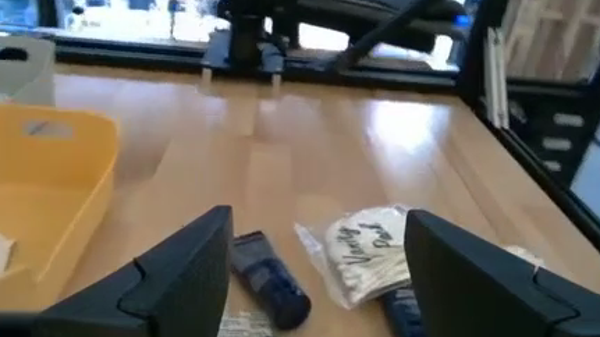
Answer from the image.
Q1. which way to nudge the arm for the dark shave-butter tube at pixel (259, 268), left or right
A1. left

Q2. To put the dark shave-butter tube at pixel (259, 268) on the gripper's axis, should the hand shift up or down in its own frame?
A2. down

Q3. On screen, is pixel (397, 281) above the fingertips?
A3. no

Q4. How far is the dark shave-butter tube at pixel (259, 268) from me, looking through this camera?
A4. 12.7 in

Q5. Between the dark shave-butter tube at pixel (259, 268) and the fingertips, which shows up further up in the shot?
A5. the fingertips

